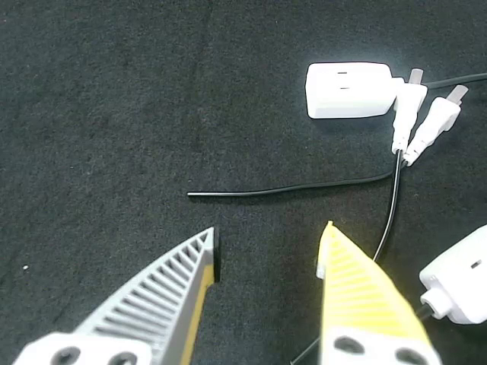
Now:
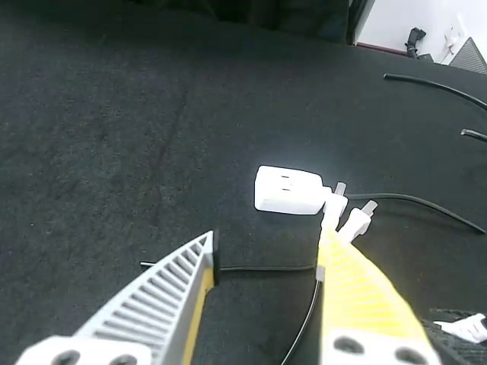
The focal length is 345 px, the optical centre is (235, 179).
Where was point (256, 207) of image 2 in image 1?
[310, 115]
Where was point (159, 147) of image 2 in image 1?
[189, 64]
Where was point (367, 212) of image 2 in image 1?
[455, 100]
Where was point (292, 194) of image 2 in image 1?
[353, 93]
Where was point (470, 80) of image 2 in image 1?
out of view
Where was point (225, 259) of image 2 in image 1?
[280, 179]
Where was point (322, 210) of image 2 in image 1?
[392, 107]
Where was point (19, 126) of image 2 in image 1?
[41, 66]
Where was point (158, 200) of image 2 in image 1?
[197, 124]
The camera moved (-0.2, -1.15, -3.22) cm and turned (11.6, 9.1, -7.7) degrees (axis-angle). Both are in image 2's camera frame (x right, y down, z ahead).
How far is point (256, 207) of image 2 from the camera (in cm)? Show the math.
In image 1: (310, 115)
Lens distortion: small
Corrected for the turn = (310, 115) rotated by (-11.6, -9.1, 7.7) degrees = (256, 193)
Shift in y = 193 - 207 = -14 px
Pixels from centre = 193 - 179 = 14 px
Depth = (focal length * move down - pixels from centre * move ahead) / shift = (345 * (-1.15) - 14 * (-3.22)) / (-14) = (-396.75 - (-45.08)) / (-14) = -351.67 / (-14) = 25.1 cm
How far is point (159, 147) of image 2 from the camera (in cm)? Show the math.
In image 1: (189, 64)
Lens distortion: small
Corrected for the turn = (189, 64) rotated by (-11.6, -9.1, 7.7) degrees = (146, 127)
Shift in y = 127 - 147 = -20 px
Pixels from centre = 127 - 179 = -52 px
Depth = (focal length * move down - pixels from centre * move ahead) / shift = (345 * (-1.15) - (-52) * (-3.22)) / (-20) = (-396.75 - 167.44) / (-20) = -564.19 / (-20) = 28.2 cm
